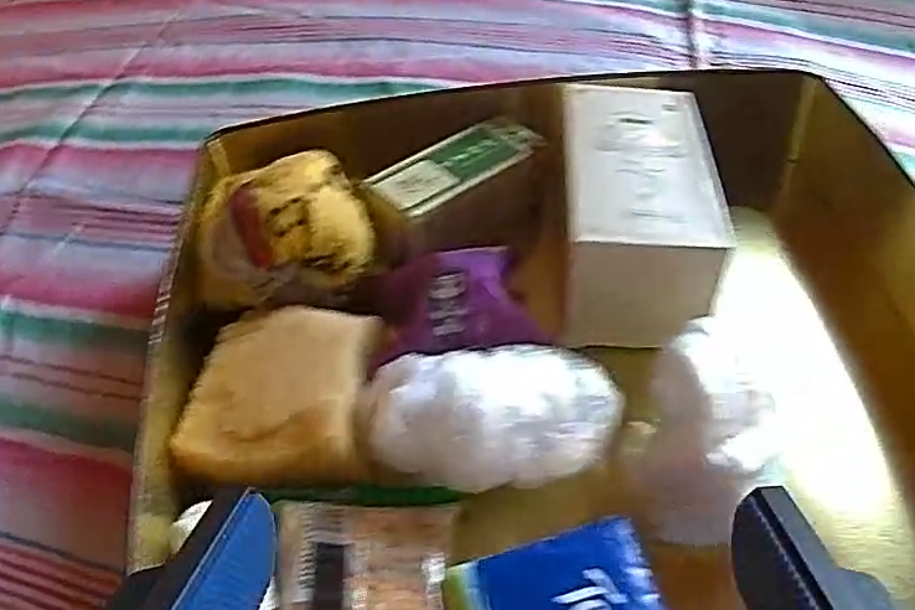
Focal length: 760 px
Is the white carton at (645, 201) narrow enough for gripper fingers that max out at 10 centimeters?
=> Yes.
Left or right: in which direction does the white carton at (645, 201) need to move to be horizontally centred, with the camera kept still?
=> left
